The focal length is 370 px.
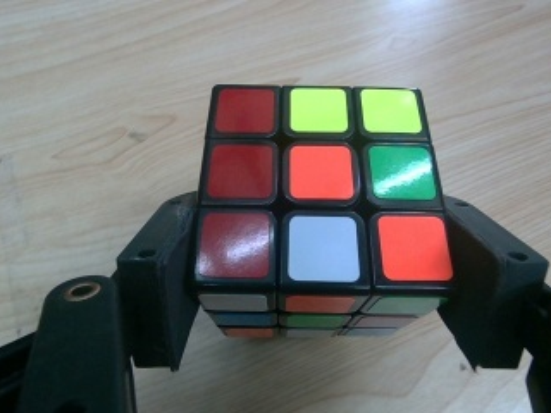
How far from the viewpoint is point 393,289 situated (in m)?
0.079

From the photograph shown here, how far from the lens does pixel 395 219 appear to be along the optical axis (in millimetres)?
86

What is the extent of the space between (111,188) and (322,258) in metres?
0.127

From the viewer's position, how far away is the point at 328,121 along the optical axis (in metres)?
0.098

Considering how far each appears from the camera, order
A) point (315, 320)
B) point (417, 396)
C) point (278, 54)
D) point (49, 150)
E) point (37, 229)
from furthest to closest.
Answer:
point (278, 54) → point (49, 150) → point (37, 229) → point (417, 396) → point (315, 320)

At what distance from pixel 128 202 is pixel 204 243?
10.0 cm

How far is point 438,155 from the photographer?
7.42 inches

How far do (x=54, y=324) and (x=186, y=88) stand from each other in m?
0.168

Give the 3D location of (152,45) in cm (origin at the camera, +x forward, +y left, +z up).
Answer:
(22.0, 7.3, 9.5)

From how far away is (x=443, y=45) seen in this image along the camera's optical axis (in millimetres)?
230

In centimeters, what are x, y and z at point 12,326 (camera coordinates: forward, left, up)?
(14.2, 10.0, -4.6)

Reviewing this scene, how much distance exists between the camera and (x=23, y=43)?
21.7 centimetres

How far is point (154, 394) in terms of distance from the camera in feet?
0.434

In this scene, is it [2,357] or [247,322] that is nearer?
[2,357]

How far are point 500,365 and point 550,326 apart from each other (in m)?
0.016

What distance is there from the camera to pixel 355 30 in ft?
0.767

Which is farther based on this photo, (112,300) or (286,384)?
(286,384)
